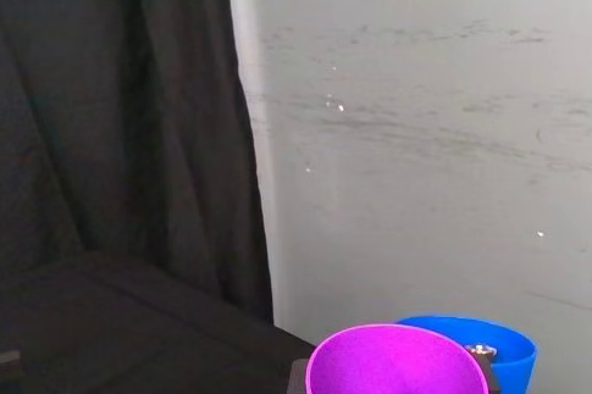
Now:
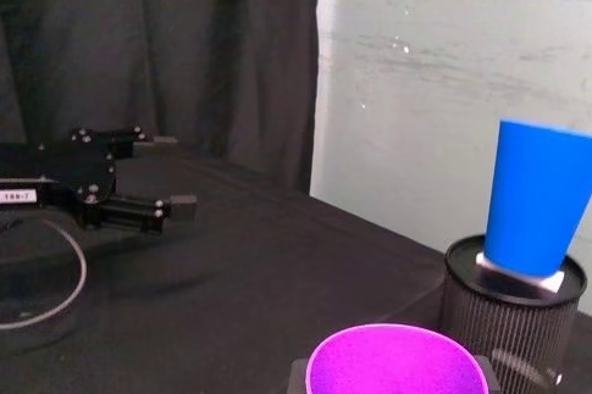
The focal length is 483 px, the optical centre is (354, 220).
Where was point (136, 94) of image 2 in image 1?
[46, 208]
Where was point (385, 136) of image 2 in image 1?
[335, 200]
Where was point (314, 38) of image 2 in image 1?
[241, 105]
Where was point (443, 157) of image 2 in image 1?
[401, 221]
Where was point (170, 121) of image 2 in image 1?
[94, 229]
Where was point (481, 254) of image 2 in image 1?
out of view
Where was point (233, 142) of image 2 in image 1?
[172, 230]
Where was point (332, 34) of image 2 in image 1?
[262, 96]
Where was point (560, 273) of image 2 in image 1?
out of view
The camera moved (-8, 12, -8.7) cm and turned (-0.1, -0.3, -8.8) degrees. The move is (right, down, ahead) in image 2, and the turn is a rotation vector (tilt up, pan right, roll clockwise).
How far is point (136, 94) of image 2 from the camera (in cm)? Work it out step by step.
Match in image 1: (46, 208)
Lens distortion: small
Without the rotation = (46, 208) rotated by (0.1, 0.3, 8.8) degrees = (55, 161)
Parallax in x = 55 − 136 = -81 px
Pixels from centre = 55 − 354 = -299 px
Depth = (focal length × move right − pixels from centre × move ahead) / parallax = (483 × (-8) − (-299) × (-8.7)) / (-81) = (-3864 − 2601.3) / (-81) = -6465.3 / (-81) = 79.8 cm
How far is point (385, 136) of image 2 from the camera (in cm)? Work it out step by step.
Match in image 1: (335, 200)
Lens distortion: small
Without the rotation = (335, 200) rotated by (0.1, 0.3, 8.8) degrees = (341, 197)
Parallax in y = 197 − 136 = 61 px
Pixels from centre = 197 − 220 = -23 px
Depth = (focal length × move down − pixels from centre × move ahead) / parallax = (483 × 12 − (-23) × (-8.7)) / 61 = (5796 − 200.1) / 61 = 5595.9 / 61 = 91.7 cm
